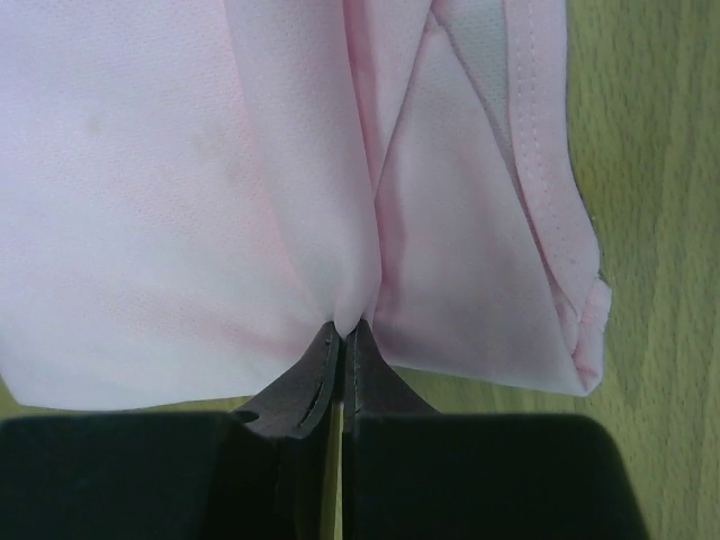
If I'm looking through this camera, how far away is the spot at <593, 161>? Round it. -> 12 centimetres
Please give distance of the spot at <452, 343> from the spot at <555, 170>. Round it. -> 6 centimetres
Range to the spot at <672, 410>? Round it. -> 14 centimetres
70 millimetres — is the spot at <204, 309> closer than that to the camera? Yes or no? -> no
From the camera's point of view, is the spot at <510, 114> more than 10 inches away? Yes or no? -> no
